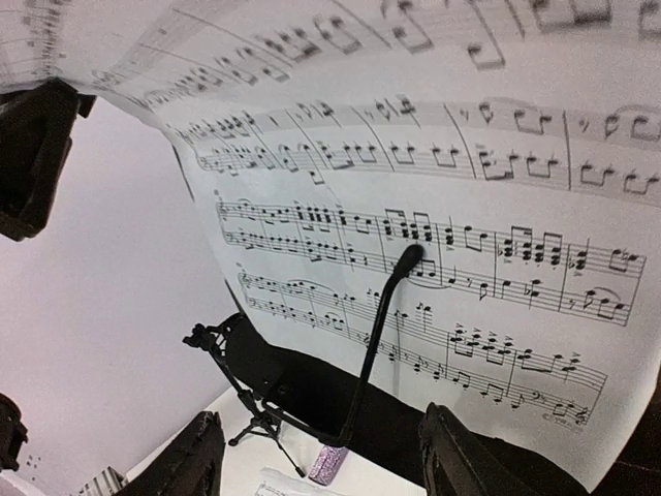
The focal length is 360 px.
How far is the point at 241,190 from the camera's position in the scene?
0.15 m

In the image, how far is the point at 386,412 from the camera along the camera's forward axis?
143 millimetres

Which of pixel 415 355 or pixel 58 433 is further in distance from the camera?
pixel 58 433

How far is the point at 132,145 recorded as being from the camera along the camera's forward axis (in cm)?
55.7

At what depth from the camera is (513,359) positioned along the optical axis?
0.314ft

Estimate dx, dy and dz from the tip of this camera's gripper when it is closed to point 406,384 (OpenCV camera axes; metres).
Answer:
(0.035, 0.004, 0.044)

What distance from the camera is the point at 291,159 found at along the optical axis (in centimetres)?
11.8

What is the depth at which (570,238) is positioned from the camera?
0.07 m

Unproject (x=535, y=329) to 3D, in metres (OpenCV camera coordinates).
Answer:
(0.060, 0.023, 0.087)

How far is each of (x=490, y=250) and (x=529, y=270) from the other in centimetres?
1.2

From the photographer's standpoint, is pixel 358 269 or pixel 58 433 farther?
pixel 58 433

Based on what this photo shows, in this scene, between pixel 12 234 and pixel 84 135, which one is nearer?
pixel 12 234

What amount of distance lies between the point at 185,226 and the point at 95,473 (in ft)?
1.96

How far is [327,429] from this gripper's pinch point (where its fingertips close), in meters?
0.06

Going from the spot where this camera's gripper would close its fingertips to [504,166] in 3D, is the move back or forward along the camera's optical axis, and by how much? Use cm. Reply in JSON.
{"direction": "back", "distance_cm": 2.0}

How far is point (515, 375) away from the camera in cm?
9.7

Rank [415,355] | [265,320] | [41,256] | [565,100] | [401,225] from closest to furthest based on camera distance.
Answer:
[565,100] → [401,225] → [415,355] → [265,320] → [41,256]

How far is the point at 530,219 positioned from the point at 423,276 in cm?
4.1

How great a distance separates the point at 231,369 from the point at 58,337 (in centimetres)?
52.3

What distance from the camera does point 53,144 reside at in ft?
0.37

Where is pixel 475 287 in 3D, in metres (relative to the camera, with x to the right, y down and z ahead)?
(0.044, 0.011, 0.096)

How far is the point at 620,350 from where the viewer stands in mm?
68

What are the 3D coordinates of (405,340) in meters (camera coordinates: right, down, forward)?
(0.031, 0.034, 0.127)

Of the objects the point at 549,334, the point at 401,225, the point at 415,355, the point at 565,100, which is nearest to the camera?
the point at 565,100

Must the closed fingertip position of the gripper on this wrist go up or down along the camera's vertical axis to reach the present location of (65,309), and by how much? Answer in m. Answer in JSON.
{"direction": "down", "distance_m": 0.055}

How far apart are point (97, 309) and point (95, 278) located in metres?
0.06

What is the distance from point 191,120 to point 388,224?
0.288 feet
